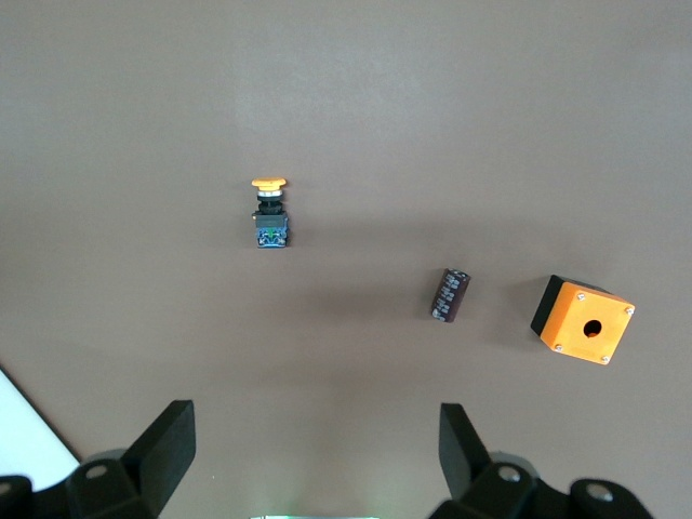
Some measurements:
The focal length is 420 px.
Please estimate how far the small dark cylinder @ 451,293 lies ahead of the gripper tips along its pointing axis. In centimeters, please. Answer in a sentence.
Only counting the approach direction, the small dark cylinder @ 451,293 is forward of the fingertip plane by 33.8 centimeters.
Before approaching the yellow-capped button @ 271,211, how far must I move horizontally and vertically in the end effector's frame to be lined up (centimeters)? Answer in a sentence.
Aligning the claw with the yellow-capped button @ 271,211 in the gripper frame takes 7.5 centimeters left and 7.9 centimeters up.
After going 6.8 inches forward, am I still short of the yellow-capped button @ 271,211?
Yes.
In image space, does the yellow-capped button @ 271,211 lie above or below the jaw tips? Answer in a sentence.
In the photo, the yellow-capped button @ 271,211 is above the jaw tips.
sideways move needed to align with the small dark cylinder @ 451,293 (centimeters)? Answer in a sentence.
The sideways correction needed to align the end effector with the small dark cylinder @ 451,293 is 13.7 centimeters right.
